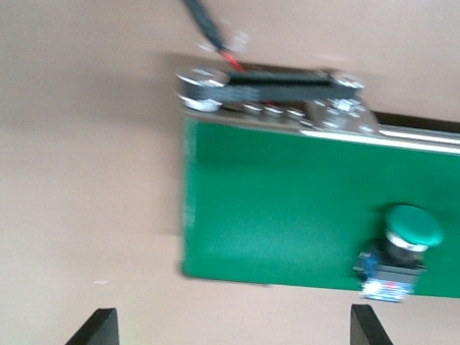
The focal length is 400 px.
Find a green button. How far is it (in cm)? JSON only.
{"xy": [408, 222], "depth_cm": 28.8}
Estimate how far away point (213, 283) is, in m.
0.444
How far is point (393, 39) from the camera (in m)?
0.294
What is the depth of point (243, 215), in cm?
29.7
